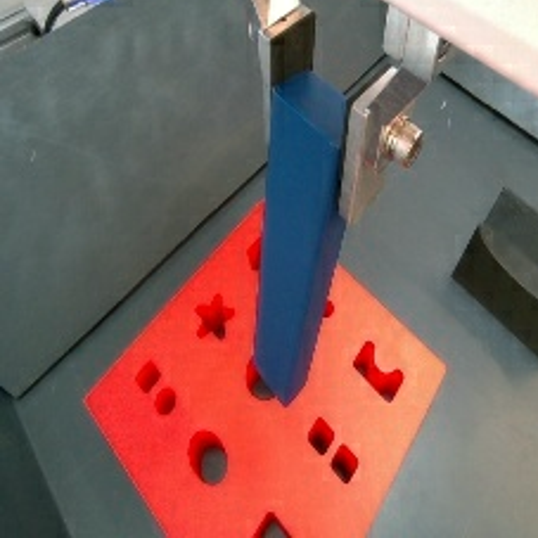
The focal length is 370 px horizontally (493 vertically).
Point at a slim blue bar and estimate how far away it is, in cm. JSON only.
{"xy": [304, 226], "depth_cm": 15.3}
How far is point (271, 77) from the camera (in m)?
0.136
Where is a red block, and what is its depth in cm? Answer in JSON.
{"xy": [188, 394], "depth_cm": 32.0}
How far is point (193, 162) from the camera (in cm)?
43.7
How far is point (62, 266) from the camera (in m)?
0.371
